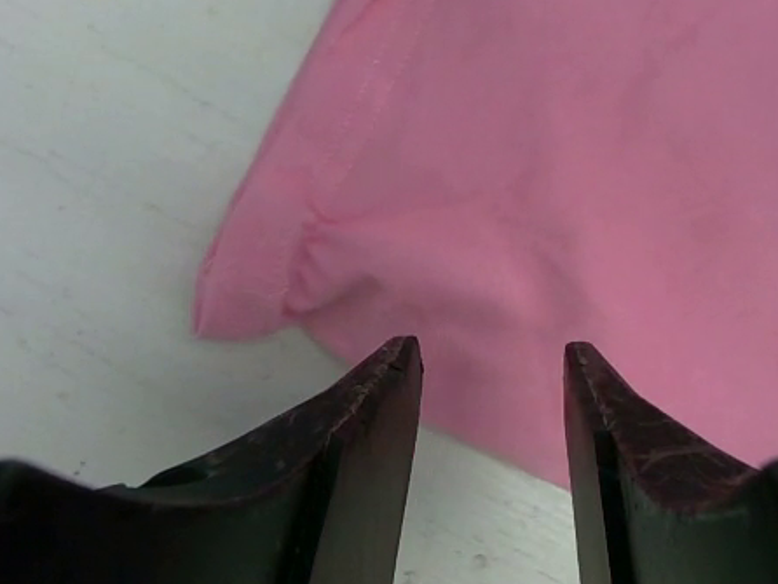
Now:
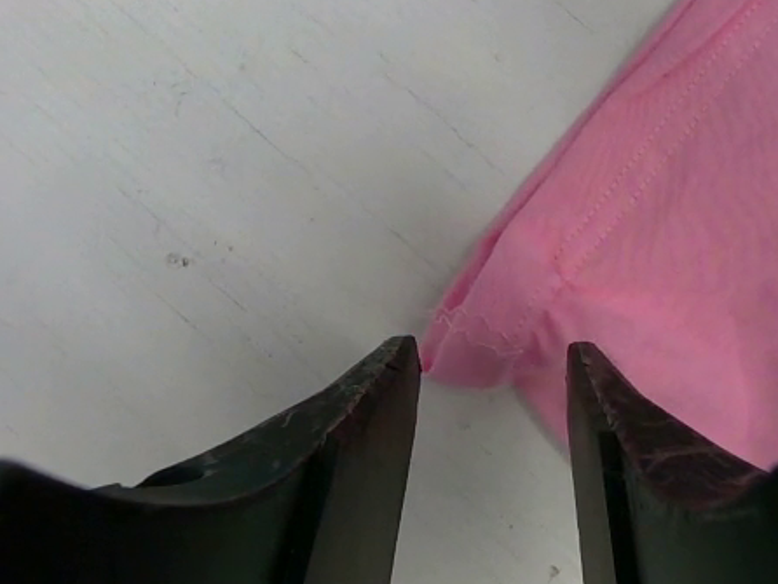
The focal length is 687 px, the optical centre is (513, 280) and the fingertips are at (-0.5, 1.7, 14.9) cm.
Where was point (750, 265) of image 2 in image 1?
[495, 168]
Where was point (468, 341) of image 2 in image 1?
[227, 290]
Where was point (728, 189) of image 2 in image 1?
[458, 98]
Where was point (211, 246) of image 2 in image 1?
out of view
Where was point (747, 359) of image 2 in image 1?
[513, 256]
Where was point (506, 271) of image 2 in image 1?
[259, 216]
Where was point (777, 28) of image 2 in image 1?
out of view
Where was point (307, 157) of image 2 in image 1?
[40, 146]
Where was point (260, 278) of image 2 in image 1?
[21, 278]
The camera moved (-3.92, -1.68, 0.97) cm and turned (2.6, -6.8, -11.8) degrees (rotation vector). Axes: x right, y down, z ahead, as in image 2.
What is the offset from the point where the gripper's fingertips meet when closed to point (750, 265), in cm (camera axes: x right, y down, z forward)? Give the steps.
Match in image 1: (495, 168)
Lens distortion: small
With the camera's turn undone = (495, 168) rotated by (-2.6, 6.8, 11.8) degrees = (596, 206)
Shift in x = 596 - 750 = -154 px
Pixels from centre = 596 - 513 = 83 px
Depth = (focal length * move right - pixels from centre * move ahead) / shift = (687 * (-3.92) - 83 * 0.97) / (-154) = (-2693.04 - 80.51) / (-154) = -2773.55 / (-154) = 18.0 cm
Right of the camera = (x - centre x) * depth / focal length = (750 - 513) * 18.0 / 687 = 6.2 cm
Down from the camera = (y - centre y) * depth / focal length = (265 - 280) * 18.0 / 687 = -0.4 cm
Offset = (right, down, depth) - fingertips = (6.2, -0.4, 18.0) - (-0.5, 1.7, 14.9) = (6.7, -2.1, 3.1) cm
Between the fingers? no
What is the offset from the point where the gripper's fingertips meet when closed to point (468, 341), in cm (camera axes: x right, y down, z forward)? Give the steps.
Match in image 1: (227, 290)
Lens distortion: small
With the camera's turn undone = (227, 290) rotated by (-2.6, 6.8, 11.8) degrees = (319, 272)
Shift in x = 319 - 468 = -149 px
Pixels from centre = 319 - 513 = -194 px
Depth = (focal length * move right - pixels from centre * move ahead) / shift = (687 * (-3.92) - (-194) * 0.97) / (-149) = (-2693.04 - (-188.18)) / (-149) = -2504.86 / (-149) = 16.8 cm
Right of the camera = (x - centre x) * depth / focal length = (468 - 513) * 16.8 / 687 = -1.1 cm
Down from the camera = (y - centre y) * depth / focal length = (341 - 280) * 16.8 / 687 = 1.5 cm
Offset = (right, down, depth) - fingertips = (-1.1, 1.5, 16.8) - (-0.5, 1.7, 14.9) = (-0.6, -0.2, 1.9) cm
Between the fingers? maybe
